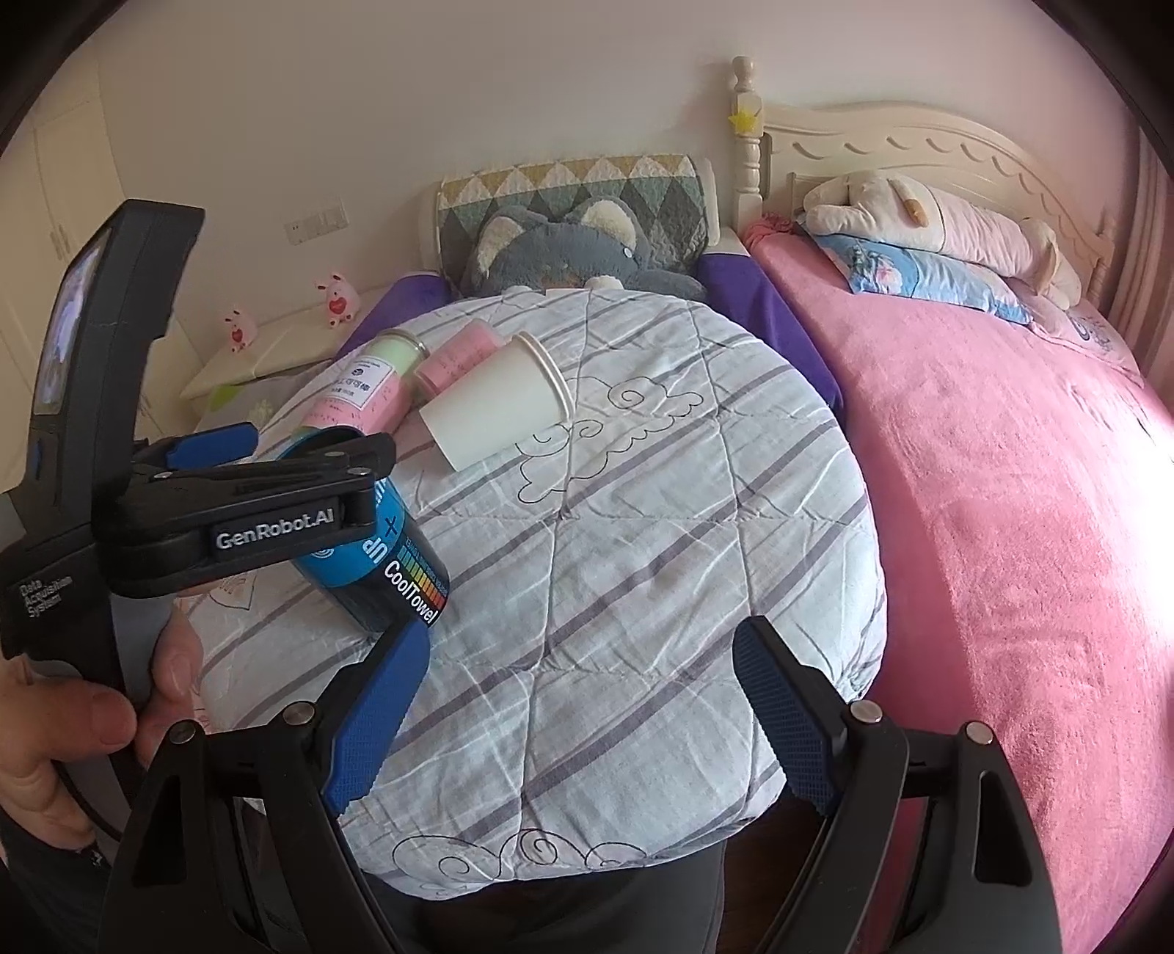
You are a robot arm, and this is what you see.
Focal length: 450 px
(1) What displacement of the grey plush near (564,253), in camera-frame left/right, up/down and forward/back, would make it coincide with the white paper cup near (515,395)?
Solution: left by 1cm, down by 46cm, back by 57cm
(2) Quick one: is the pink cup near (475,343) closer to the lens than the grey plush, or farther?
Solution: closer
